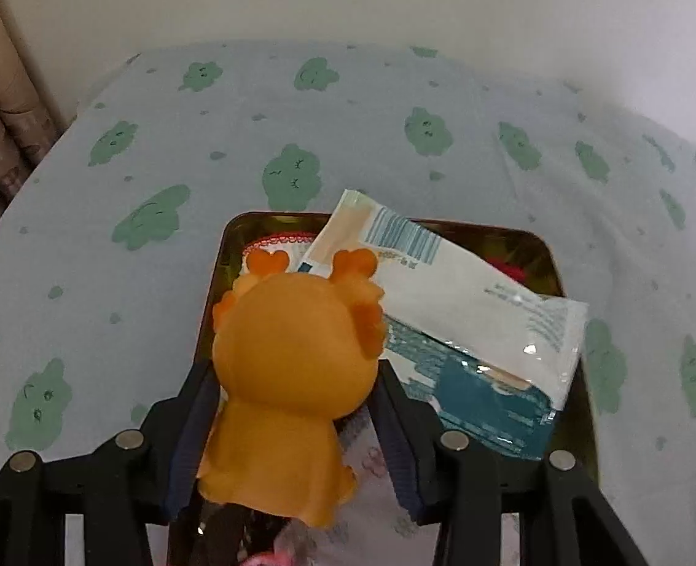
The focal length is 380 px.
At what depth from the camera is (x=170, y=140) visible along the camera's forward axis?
0.287m

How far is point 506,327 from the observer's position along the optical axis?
0.147m

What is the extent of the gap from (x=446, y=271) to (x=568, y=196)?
216mm

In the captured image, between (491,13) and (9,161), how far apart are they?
0.747m

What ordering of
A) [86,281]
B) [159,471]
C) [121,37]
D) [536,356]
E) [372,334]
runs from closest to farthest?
1. [159,471]
2. [372,334]
3. [536,356]
4. [86,281]
5. [121,37]

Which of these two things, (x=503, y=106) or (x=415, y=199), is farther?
(x=503, y=106)

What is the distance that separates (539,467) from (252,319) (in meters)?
0.081

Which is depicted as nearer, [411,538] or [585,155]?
[411,538]

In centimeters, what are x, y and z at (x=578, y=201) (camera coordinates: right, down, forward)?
(21.0, -6.8, 28.8)

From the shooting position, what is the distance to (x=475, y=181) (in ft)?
0.935

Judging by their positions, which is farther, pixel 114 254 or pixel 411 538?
pixel 114 254

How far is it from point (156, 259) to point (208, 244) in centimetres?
3.7

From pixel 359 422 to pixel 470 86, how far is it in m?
0.371

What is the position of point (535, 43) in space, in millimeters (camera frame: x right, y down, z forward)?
(245, -285, 356)

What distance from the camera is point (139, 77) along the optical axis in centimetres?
34.3

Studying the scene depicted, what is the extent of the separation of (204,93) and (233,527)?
0.367 meters

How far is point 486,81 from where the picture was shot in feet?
1.207

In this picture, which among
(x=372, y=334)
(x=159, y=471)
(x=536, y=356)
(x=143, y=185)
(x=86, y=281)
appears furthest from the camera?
(x=143, y=185)

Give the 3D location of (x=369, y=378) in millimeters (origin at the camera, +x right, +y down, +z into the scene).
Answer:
(6, 25, 99)

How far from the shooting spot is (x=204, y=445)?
0.279 ft

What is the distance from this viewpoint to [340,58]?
1.206 feet

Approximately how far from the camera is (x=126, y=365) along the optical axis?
0.182 m

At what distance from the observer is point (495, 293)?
0.152 meters
